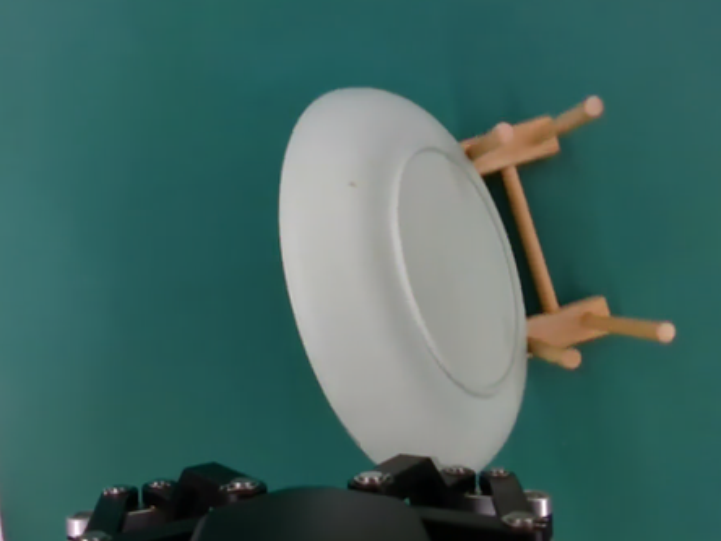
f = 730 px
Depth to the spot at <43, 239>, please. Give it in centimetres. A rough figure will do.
44 centimetres
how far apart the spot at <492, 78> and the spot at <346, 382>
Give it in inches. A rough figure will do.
10 inches
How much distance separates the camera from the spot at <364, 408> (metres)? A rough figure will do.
0.29 metres
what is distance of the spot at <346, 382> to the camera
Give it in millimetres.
286 millimetres
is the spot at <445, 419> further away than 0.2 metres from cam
yes
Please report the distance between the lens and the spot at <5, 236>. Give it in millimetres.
435 millimetres
